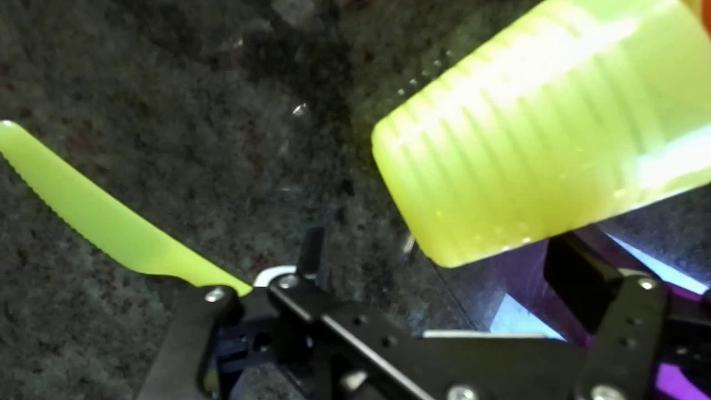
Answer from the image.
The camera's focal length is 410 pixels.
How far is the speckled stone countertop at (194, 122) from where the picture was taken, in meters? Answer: approx. 0.155 m
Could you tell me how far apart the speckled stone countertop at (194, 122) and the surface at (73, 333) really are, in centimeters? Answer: approx. 10.7 cm
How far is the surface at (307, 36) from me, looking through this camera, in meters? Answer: approx. 0.151 m
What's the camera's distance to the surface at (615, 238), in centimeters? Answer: approx. 19.7 cm
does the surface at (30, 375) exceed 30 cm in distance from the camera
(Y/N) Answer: N
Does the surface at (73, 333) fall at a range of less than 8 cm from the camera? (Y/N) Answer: N
